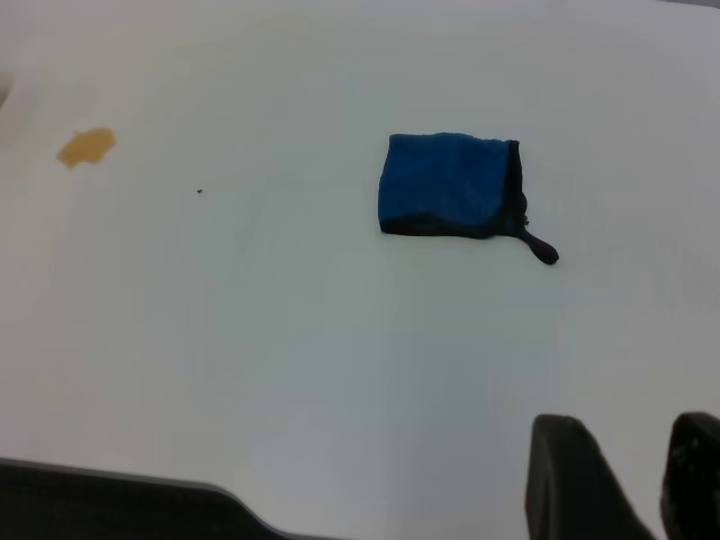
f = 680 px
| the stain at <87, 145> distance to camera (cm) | 62.2 |
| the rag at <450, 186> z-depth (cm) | 58.6 |
